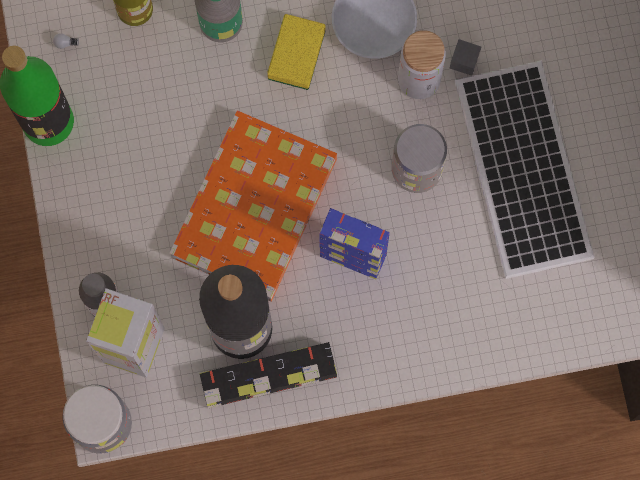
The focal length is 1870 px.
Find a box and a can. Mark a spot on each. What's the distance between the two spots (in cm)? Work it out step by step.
Box: at (353, 243), depth ~ 251.6 cm
Can: at (419, 158), depth ~ 258.8 cm
Offset in the image plane ~ 15.0 cm
Depth offset = 258.8 - 251.6 = 7.2 cm
Distance = sqrt(offset in the image plane**2 + depth offset**2) = sqrt(15.0**2 + 7.2**2) = 16.6 cm
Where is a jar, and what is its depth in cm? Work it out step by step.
Position in the image: (97, 419)
Edge pixels: (75, 441), (119, 397)
Apparent span = sqrt((119 - 75)**2 + (441 - 397)**2) = 62 px
Real span ~ 8.2 cm
Distance = focal length * real span / apparent span = 1870 * 8.2 / 62 = 247.3 cm
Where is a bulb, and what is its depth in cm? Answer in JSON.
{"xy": [64, 41], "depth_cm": 272.2}
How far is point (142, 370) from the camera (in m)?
2.571
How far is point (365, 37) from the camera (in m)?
2.737
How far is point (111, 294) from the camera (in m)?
2.465
